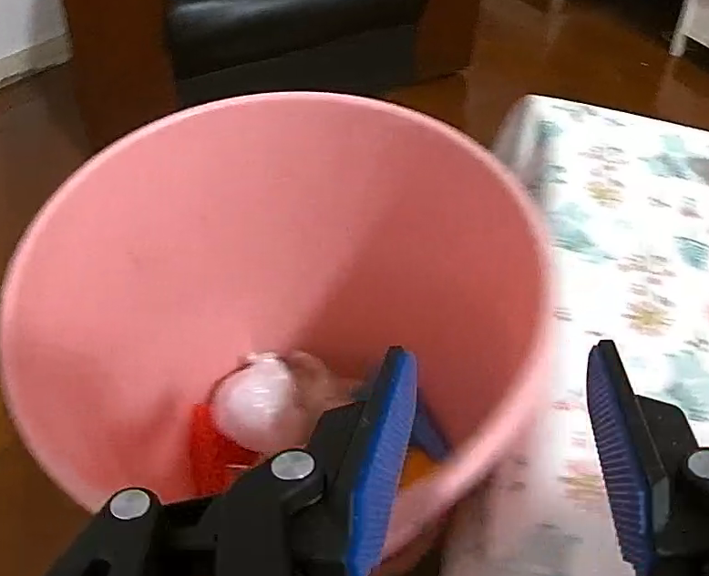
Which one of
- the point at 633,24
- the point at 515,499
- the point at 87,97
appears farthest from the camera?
the point at 633,24

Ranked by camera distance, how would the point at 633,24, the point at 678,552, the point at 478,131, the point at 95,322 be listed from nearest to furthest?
the point at 678,552
the point at 95,322
the point at 478,131
the point at 633,24

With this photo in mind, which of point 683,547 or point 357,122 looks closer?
point 683,547

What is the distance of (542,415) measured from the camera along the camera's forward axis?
0.194 meters

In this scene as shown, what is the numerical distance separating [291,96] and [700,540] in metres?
0.267

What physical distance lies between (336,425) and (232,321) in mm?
269

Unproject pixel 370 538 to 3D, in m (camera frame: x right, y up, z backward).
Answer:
(0.001, -0.038, -0.080)

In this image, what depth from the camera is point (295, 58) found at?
102.7 cm

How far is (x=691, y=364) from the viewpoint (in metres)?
0.211

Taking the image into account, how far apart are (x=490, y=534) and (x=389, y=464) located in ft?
0.343

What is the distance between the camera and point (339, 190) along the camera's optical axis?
1.002ft

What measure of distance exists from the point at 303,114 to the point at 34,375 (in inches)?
7.19

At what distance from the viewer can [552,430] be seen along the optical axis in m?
0.190

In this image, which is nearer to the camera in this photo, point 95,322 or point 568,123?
point 95,322

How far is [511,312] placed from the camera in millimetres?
220

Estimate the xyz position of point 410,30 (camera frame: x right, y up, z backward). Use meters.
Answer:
(0.102, 0.549, -1.116)

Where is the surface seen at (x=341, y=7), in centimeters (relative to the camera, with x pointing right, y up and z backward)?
(-4.6, 51.8, -96.8)

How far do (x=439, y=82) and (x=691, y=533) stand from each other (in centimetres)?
134.3

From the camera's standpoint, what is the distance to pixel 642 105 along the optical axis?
1.247m

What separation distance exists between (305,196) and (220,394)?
14.4 cm

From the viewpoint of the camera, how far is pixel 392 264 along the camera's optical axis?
1.046 feet

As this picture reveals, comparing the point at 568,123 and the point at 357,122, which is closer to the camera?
the point at 357,122

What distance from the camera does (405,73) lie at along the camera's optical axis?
1.202m
